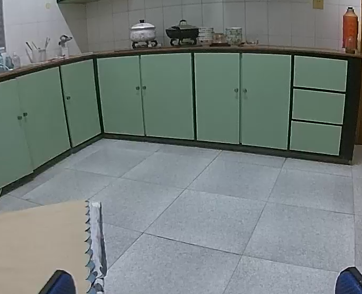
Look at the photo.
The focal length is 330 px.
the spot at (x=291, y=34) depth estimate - 2.5 m
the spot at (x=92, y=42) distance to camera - 3.3 m
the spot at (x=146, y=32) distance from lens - 2.7 m
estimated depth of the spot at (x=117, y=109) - 2.9 m
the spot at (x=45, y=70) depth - 2.3 m
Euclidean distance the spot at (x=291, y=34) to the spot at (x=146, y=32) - 1.2 m
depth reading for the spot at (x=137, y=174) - 2.2 m
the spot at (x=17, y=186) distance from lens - 2.1 m
